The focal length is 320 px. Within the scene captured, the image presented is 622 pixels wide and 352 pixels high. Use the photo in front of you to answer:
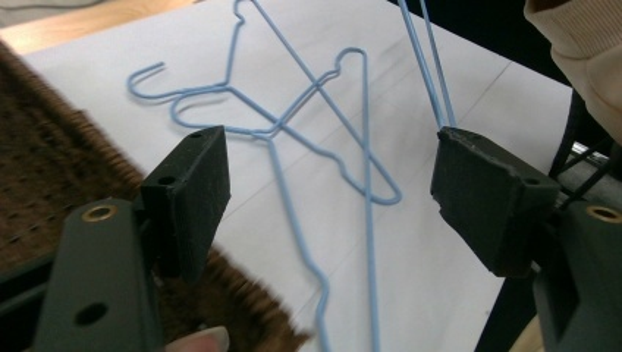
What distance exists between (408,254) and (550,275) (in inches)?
7.65

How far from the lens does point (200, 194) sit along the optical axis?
86mm

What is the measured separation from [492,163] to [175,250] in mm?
84

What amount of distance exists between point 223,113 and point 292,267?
177 mm

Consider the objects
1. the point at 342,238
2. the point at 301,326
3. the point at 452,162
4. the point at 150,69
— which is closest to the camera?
the point at 452,162

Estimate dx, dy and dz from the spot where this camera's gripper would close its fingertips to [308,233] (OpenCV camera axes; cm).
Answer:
(-0.7, 5.1, 15.0)

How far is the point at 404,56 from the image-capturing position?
44.9cm

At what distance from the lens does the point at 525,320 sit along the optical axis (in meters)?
0.240

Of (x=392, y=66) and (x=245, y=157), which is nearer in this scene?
(x=245, y=157)

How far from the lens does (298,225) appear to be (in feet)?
0.857

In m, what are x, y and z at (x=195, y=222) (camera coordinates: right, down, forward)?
(-0.030, 0.012, 0.083)

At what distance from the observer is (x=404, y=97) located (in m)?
0.391

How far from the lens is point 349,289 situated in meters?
0.235

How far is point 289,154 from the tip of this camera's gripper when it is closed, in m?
0.201

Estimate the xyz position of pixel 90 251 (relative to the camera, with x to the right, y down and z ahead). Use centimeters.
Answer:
(-4.2, 1.4, 6.1)

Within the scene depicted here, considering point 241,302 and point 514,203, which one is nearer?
point 514,203

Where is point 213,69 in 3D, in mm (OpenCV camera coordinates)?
(-113, -123, 368)

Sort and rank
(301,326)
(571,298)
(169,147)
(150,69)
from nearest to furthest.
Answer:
(571,298), (301,326), (169,147), (150,69)

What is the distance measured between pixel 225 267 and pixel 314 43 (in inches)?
15.38

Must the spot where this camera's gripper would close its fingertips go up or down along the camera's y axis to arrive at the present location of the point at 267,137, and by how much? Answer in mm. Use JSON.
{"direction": "up", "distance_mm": 33}

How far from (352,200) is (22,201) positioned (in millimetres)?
256

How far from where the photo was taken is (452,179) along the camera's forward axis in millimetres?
100

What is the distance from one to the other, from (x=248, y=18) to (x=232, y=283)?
1.426ft

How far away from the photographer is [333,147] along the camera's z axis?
0.321 metres

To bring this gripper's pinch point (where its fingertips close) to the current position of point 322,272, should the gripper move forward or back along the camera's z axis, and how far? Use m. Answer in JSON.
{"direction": "forward", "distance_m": 0.132}

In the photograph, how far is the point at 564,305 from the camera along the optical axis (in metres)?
0.068

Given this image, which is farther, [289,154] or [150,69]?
[150,69]
